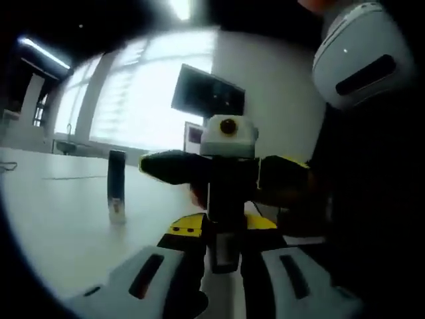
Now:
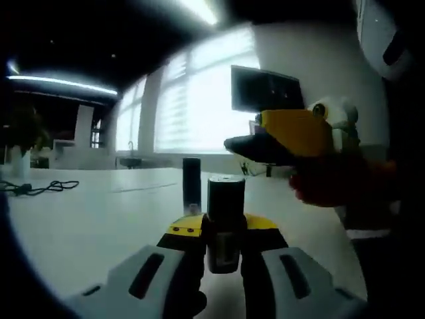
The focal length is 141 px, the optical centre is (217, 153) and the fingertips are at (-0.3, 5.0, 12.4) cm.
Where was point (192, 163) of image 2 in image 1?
[116, 156]
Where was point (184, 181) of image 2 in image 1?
[108, 174]
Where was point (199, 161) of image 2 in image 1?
[124, 155]
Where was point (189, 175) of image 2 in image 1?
[112, 169]
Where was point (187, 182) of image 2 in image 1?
[110, 176]
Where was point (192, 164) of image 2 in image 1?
[117, 158]
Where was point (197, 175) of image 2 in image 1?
[121, 170]
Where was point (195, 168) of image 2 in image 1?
[119, 162]
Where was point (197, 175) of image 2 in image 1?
[121, 169]
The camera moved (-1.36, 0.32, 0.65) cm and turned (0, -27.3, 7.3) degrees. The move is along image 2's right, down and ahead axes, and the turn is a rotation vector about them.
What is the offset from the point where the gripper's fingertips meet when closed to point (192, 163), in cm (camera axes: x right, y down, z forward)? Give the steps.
In image 1: (116, 156)
Lens distortion: too large to triangulate
Depth ≈ 22.0 cm
Right of the camera = (x - centre x) × depth / focal length = (192 - 217) × 22.0 / 141 = -3.9 cm
Down from the camera = (y - centre y) × depth / focal length = (163 - 153) × 22.0 / 141 = 1.6 cm
From the fingertips = (right, down, depth) - fingertips = (-3.9, 1.6, 22.0) - (-0.3, 5.0, 12.4) = (-3.6, -3.4, 9.6) cm
Is that point where the fingertips would close? no
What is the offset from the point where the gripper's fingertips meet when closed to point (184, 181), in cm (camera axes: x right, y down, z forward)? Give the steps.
In image 1: (108, 174)
Lens distortion: too large to triangulate
Depth ≈ 21.9 cm
Right of the camera ≈ -5.3 cm
Down from the camera ≈ 4.4 cm
From the fingertips = (right, down, depth) - fingertips = (-5.3, 4.4, 21.9) - (-0.3, 5.0, 12.4) = (-5.0, -0.6, 9.5) cm
Is that point where the fingertips would close? no
